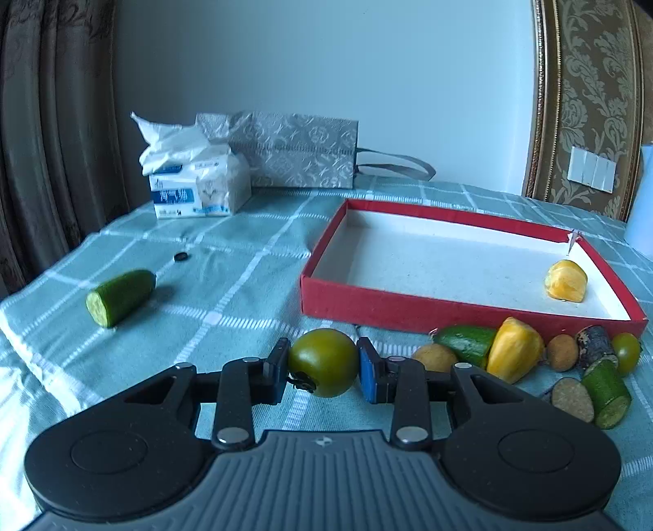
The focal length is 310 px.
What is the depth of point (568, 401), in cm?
11.2
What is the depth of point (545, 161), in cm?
55.1
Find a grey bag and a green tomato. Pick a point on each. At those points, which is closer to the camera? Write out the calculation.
Grey bag: at (294, 150), depth: about 47.7 cm
Green tomato: at (324, 361), depth: about 12.5 cm
Compare the depths: 12.5 < 47.7
Closer: green tomato
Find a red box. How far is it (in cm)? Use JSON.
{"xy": [408, 310], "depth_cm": 19.4}
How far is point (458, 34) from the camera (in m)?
0.513
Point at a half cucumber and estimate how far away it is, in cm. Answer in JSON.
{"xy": [121, 295], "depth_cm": 20.8}
